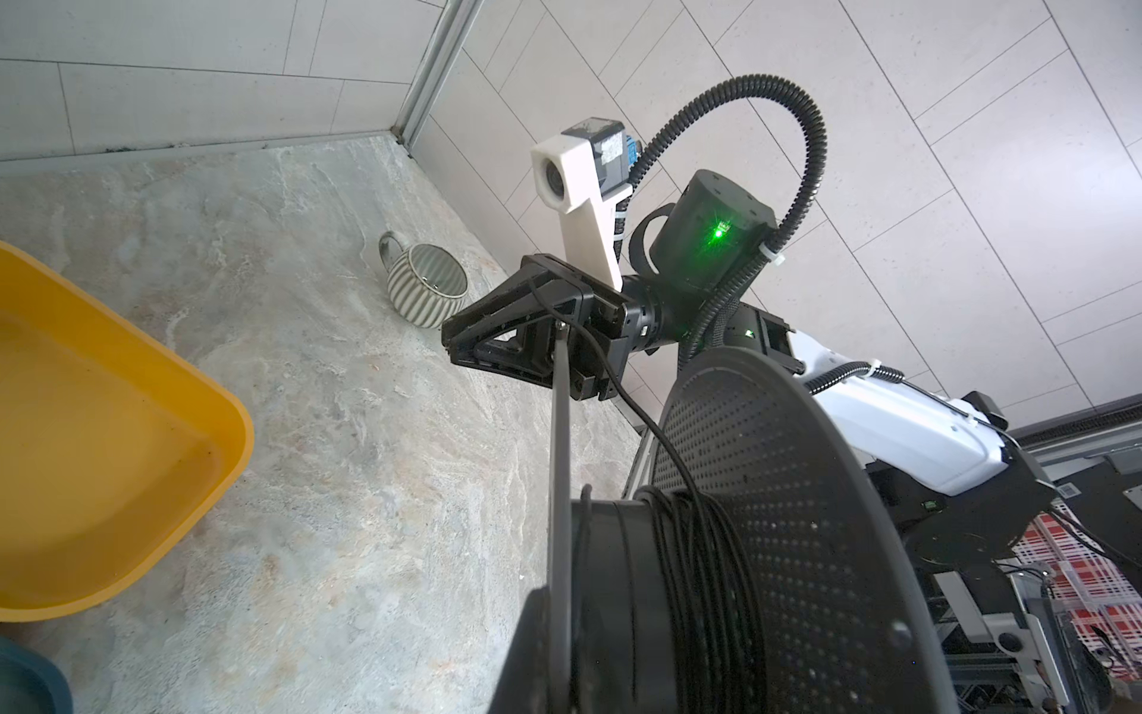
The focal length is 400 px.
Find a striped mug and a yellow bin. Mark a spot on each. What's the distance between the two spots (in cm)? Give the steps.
Striped mug: pixel (422, 288), depth ≈ 50.2 cm
Yellow bin: pixel (125, 435), depth ≈ 32.0 cm
Gap across the image ≈ 23.3 cm
Depth gap = 50.2 - 32.0 = 18.2 cm
Straight-line distance = sqrt(gap across the image^2 + depth gap^2) = sqrt(23.3^2 + 18.2^2) = 29.6 cm
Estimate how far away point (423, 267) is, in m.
0.55
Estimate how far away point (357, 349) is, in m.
0.49
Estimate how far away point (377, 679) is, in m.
0.36
